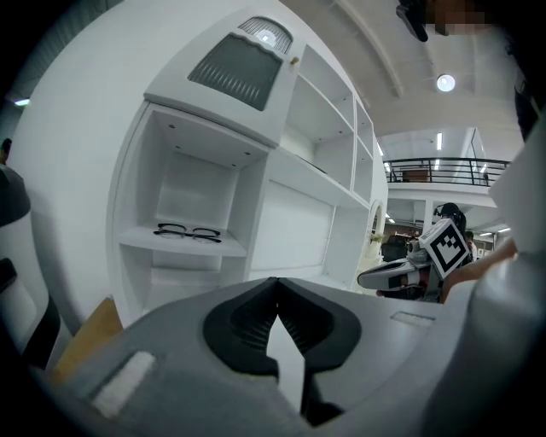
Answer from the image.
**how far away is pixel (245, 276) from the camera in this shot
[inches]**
11.1 inches

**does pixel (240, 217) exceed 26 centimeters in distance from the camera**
yep

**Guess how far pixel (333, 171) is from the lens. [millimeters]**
583 millimeters

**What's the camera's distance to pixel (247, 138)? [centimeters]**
24.7 centimeters

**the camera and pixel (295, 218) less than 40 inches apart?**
yep

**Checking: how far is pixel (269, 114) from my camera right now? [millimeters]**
249 millimeters

